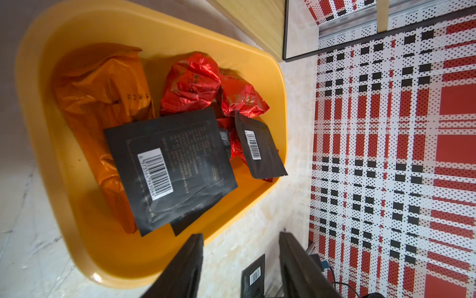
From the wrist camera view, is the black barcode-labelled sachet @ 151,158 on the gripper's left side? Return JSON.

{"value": true}

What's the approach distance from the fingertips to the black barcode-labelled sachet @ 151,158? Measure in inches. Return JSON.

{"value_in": 2}

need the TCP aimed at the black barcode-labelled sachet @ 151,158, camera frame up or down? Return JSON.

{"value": "up"}

